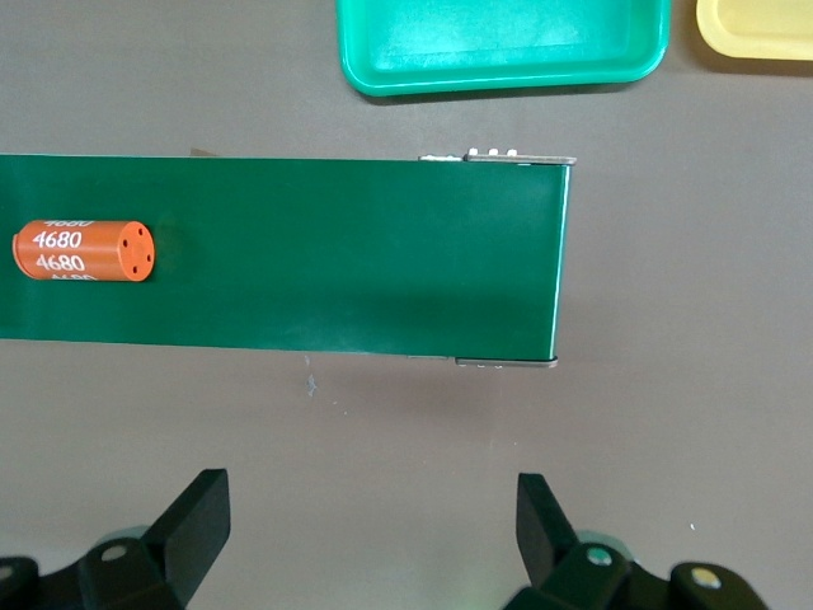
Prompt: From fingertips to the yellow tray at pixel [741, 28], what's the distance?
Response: It measures 44.7 cm.

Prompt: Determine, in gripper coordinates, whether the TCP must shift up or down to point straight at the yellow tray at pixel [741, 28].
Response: You'd move up.

